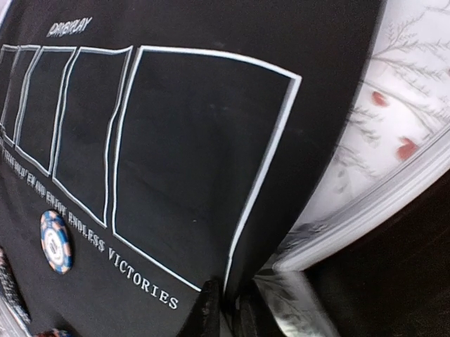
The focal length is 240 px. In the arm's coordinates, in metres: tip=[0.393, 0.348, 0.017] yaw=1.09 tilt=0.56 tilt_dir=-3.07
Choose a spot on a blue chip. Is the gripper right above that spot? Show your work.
Blue chip: at (53, 232)
Where the gripper would land: (229, 289)
Gap right in the image ≈ -0.132 m
Gap up in the image ≈ 0.010 m
Image right, in the arm's axes = (cos(yaw), sin(yaw)) = (cos(1.09), sin(1.09)) = (0.462, 0.887)
Image up, in the arm's axes = (-sin(yaw), cos(yaw)) = (-0.887, 0.462)
Move = gap right · image right + gap up · image up = -0.132 · (0.462, 0.887) + 0.010 · (-0.887, 0.462) = (-0.070, -0.112) m
Target = tip + move = (0.393, 0.348) + (-0.070, -0.112) = (0.323, 0.236) m
Length of the move = √((-0.070)² + (-0.112)²) = 0.132 m
Lined up (within 0.02 m)? 0.132 ≥ 0.02, so no
